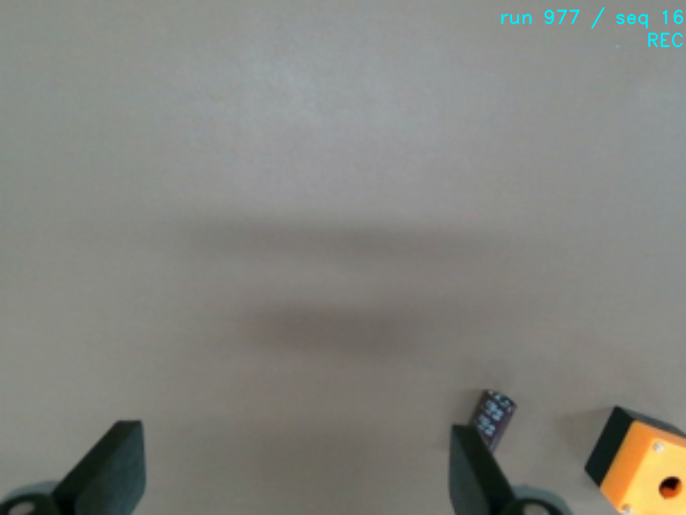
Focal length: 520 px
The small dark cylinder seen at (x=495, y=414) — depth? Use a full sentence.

Along the camera's viewing axis, the small dark cylinder seen at (x=495, y=414) is 0.490 m out.

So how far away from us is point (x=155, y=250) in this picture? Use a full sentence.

From the lens, point (x=155, y=250) is about 0.479 m away.

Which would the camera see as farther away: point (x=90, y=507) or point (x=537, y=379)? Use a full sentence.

Of point (x=90, y=507) and point (x=537, y=379), the camera is farther from point (x=537, y=379).

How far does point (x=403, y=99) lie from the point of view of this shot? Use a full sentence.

Seen from the camera, point (x=403, y=99) lies at a depth of 0.460 m.

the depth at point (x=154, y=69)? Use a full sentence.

Along the camera's viewing axis, point (x=154, y=69) is 0.449 m out.

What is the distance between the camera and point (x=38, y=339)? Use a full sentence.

From where the picture was taken, point (x=38, y=339) is about 0.492 m away.

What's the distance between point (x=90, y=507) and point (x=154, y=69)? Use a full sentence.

A string stretched from point (x=90, y=507) to point (x=154, y=69) would measure 0.413 m.

